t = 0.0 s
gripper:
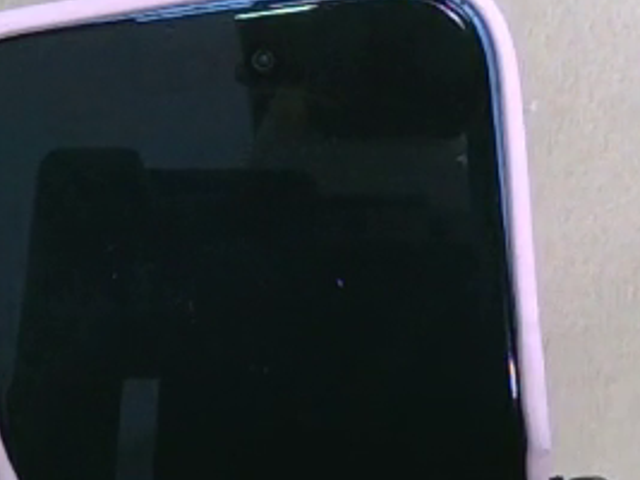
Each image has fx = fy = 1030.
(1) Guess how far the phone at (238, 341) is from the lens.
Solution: 12.8 cm.
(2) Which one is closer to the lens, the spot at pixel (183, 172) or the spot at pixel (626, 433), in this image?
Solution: The spot at pixel (183, 172).
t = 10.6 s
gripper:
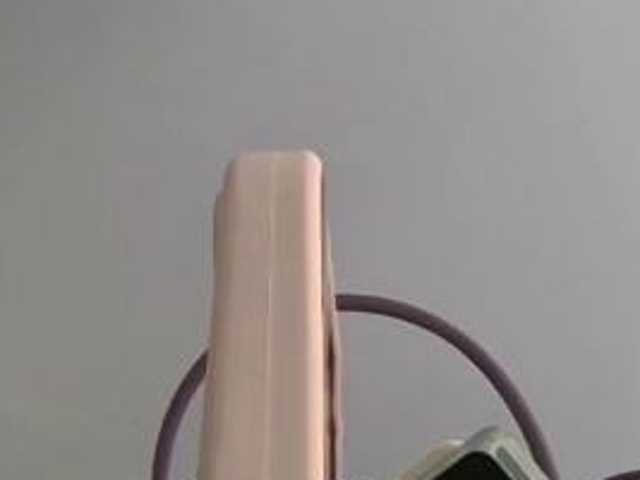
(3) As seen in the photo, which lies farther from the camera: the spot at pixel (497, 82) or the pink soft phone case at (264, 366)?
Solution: The spot at pixel (497, 82).
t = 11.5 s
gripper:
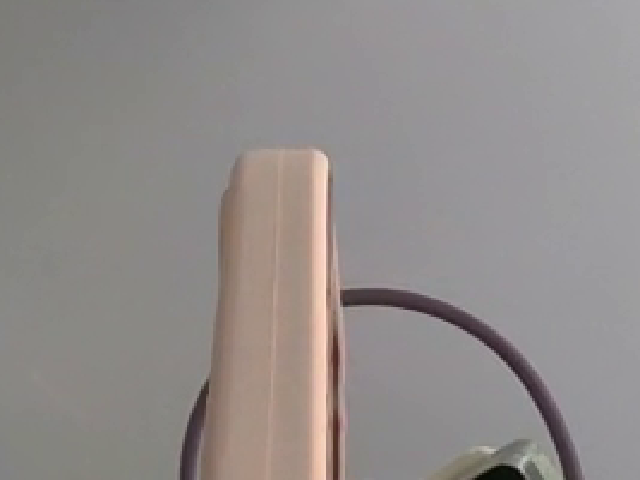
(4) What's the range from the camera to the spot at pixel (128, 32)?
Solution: 82.9 cm.
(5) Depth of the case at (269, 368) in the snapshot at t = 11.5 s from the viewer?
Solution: 10.2 cm.
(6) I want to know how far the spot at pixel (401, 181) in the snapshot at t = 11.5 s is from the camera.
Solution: 83.2 cm.
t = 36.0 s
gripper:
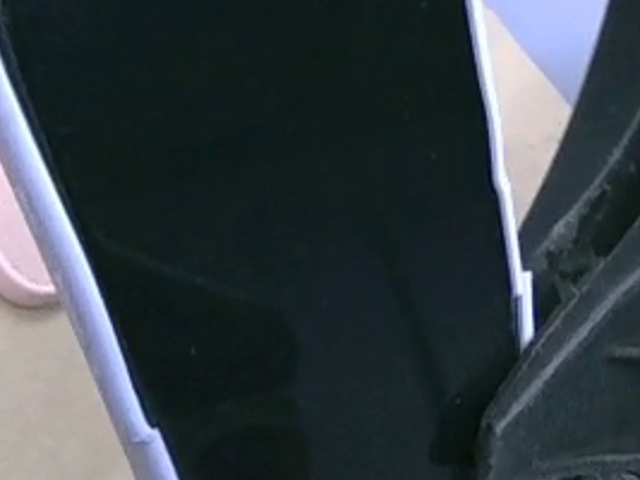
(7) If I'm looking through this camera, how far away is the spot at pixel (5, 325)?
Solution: 32.4 cm.
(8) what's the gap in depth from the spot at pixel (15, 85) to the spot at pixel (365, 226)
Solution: 3.7 cm.
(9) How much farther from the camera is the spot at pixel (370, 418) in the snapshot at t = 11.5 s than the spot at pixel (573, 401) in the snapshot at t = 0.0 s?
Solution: 59.3 cm.
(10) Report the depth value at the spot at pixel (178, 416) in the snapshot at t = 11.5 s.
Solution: 82.7 cm.
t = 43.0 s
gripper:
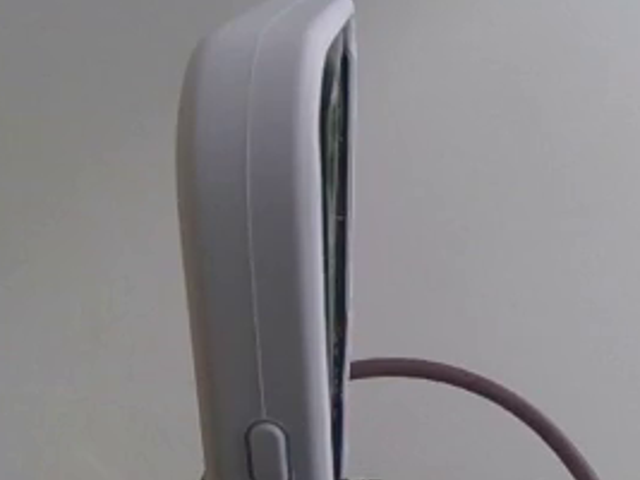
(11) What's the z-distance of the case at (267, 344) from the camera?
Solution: 8.9 cm.
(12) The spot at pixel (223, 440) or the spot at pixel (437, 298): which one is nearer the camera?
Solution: The spot at pixel (223, 440).
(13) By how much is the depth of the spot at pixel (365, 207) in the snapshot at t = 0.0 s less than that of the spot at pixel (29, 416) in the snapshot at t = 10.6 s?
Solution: 69.0 cm.
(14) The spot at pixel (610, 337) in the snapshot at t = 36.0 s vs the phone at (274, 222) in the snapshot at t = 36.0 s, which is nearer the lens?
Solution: The phone at (274, 222) in the snapshot at t = 36.0 s.
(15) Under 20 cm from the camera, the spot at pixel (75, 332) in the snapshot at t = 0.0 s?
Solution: Yes.
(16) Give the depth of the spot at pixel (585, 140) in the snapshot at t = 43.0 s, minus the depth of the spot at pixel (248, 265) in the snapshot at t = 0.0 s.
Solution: 72.6 cm.
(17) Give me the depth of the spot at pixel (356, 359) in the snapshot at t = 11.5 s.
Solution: 83.1 cm.
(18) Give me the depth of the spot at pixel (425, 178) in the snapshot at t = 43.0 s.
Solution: 84.3 cm.
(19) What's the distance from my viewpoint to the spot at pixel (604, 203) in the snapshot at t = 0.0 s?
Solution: 23.9 cm.
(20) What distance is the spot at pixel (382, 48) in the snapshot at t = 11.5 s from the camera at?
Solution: 83.2 cm.
